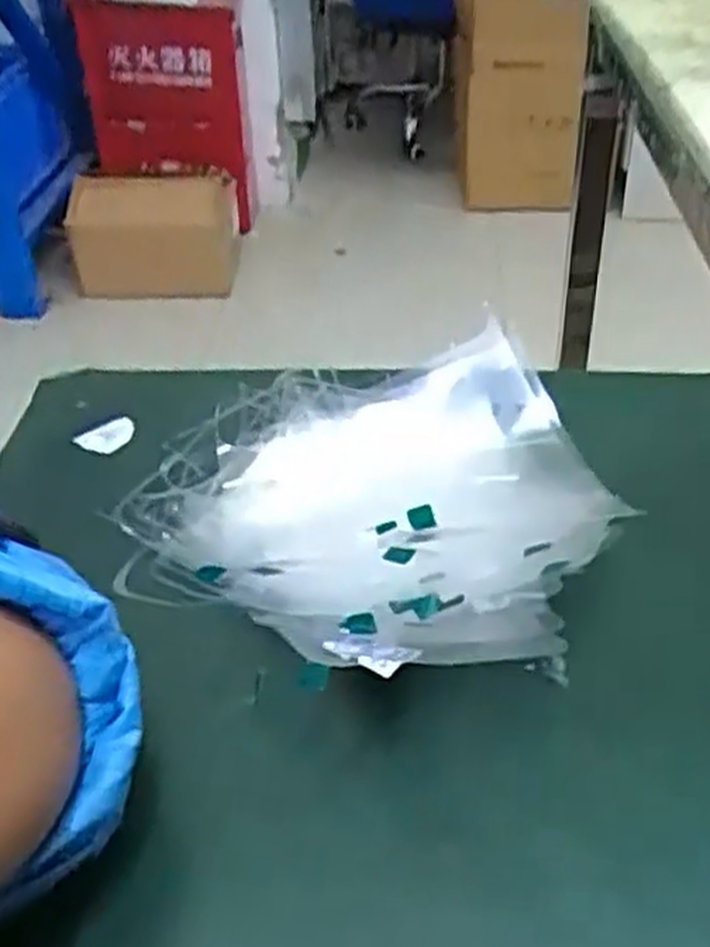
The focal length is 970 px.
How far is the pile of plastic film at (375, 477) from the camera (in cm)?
35.2
